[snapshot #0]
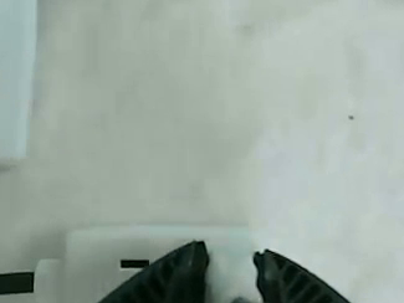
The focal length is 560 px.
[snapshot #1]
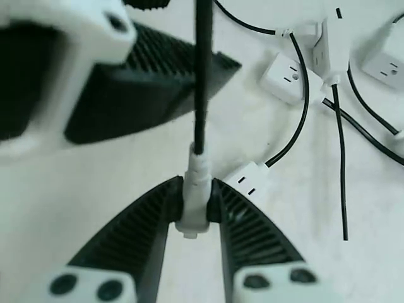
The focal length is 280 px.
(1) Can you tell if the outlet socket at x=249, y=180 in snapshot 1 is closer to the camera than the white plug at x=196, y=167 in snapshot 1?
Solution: Nope.
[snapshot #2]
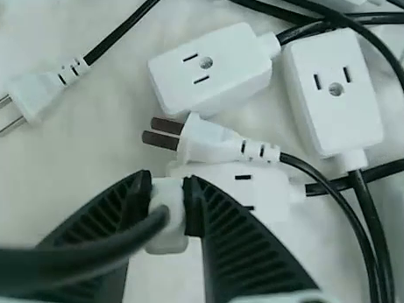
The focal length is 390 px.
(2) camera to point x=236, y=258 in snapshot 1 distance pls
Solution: 8.5cm.
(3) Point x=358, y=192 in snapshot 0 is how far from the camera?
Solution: 15.5cm.
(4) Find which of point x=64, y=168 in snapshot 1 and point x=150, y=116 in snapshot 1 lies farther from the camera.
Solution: Point x=64, y=168 in snapshot 1.
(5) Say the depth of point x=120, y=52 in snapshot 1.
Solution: 6.1cm.
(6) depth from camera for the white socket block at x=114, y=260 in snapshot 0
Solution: 14.5cm.
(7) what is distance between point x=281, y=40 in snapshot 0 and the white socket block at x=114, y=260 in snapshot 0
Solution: 7.6cm.
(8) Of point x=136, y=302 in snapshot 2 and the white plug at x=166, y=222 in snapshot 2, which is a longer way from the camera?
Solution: Point x=136, y=302 in snapshot 2.
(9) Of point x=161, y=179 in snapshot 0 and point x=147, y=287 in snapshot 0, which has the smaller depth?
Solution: Point x=147, y=287 in snapshot 0.
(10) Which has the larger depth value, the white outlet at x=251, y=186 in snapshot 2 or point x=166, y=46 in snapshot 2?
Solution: Point x=166, y=46 in snapshot 2.
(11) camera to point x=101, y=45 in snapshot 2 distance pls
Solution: 19.0cm.
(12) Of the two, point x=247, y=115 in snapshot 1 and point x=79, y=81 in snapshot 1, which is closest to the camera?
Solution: Point x=79, y=81 in snapshot 1.
